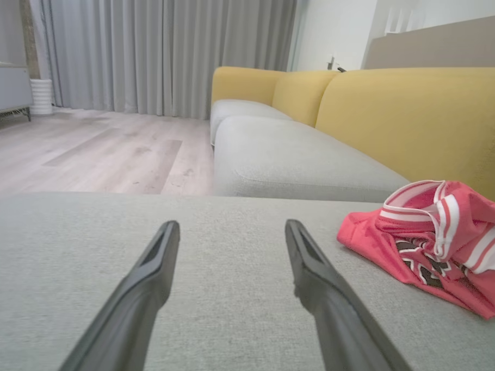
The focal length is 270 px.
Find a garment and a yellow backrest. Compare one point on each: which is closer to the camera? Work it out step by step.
Garment: pixel (449, 244), depth: about 23.0 cm
Yellow backrest: pixel (437, 120), depth: about 75.5 cm
Compare the depths: 23.0 < 75.5
Closer to the camera: garment
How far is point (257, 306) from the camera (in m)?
0.23
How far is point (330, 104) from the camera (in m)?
1.46
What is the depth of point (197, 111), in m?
3.50
